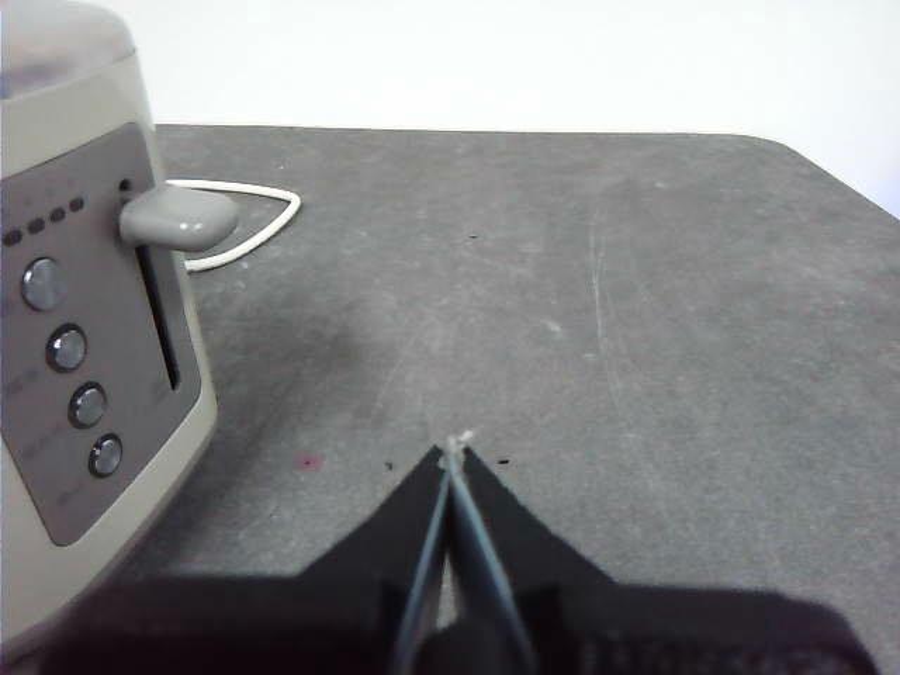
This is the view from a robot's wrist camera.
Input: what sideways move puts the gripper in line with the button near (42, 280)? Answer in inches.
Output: 4.4in to the left, roughly.
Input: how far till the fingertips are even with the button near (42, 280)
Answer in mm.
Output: Close to 49mm.
